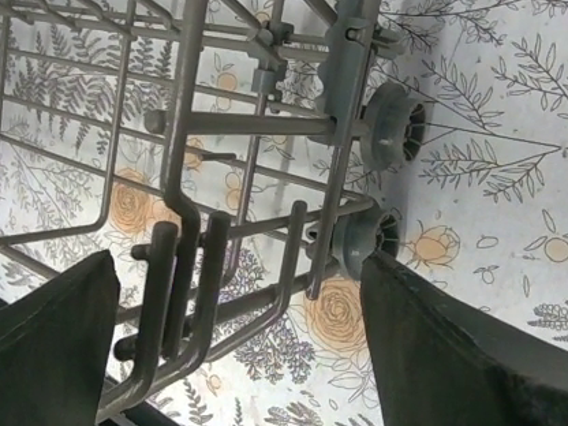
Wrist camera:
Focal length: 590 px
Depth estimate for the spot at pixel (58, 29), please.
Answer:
Approximately 37.2 cm
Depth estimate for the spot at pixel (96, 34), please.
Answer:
Approximately 35.4 cm
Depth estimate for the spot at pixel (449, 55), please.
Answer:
Approximately 24.7 cm
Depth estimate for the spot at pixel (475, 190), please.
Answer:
Approximately 24.7 cm
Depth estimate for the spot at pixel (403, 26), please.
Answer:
Approximately 25.5 cm
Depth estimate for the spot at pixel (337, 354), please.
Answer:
Approximately 28.6 cm
